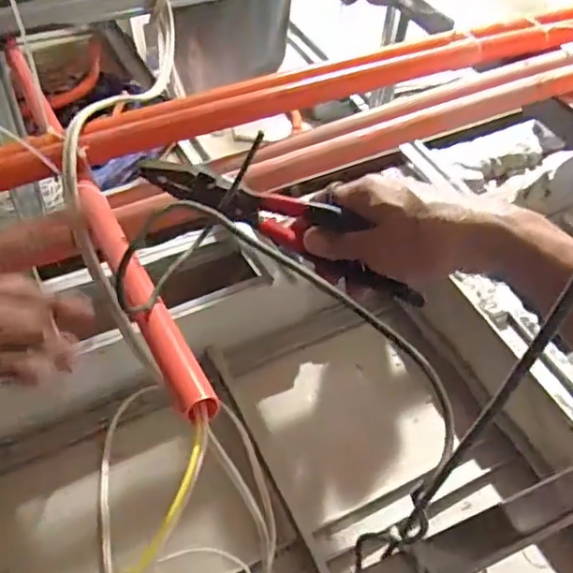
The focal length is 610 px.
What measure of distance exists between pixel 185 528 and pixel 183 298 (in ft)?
1.243

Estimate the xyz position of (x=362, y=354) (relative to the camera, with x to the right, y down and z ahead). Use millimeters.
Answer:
(153, 136, 1224)

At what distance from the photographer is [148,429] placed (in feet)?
3.457

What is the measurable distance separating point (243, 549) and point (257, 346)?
37.3 cm

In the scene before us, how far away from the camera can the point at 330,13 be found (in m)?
1.929

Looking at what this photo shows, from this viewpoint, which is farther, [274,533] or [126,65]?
[126,65]

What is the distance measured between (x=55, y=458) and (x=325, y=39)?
149.6 cm

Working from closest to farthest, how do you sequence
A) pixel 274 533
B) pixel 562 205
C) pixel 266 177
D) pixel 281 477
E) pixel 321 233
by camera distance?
1. pixel 321 233
2. pixel 266 177
3. pixel 274 533
4. pixel 281 477
5. pixel 562 205

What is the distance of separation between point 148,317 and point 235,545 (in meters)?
0.761

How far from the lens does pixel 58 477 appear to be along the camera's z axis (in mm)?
1116

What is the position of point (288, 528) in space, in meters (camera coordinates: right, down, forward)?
(0.004, 0.388, 0.979)

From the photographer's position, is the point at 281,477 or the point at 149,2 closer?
the point at 149,2

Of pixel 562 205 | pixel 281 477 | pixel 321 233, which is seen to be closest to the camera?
pixel 321 233

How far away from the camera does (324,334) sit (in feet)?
4.033

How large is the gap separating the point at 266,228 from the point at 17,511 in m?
0.848

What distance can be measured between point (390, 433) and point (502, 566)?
28.5 cm

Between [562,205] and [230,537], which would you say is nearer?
[230,537]

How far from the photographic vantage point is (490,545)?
36.3 cm

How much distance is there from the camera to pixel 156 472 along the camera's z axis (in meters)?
1.046

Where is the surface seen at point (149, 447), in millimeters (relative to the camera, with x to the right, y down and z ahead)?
(-235, 275, 1047)

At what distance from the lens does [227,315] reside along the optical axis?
1203mm

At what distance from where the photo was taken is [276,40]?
1542 mm

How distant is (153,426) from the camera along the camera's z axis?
105.8 centimetres
